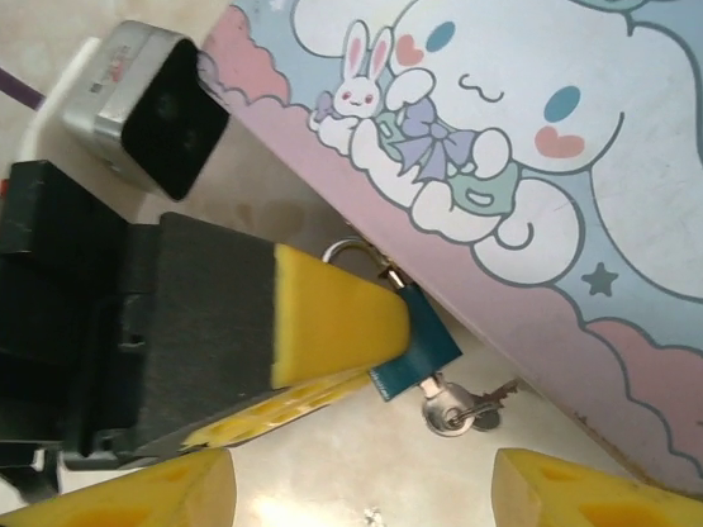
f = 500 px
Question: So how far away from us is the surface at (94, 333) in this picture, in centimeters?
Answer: Roughly 12.5 cm.

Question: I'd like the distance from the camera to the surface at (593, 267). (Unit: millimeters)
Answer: 90 mm.

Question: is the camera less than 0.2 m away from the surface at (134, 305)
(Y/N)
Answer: Y

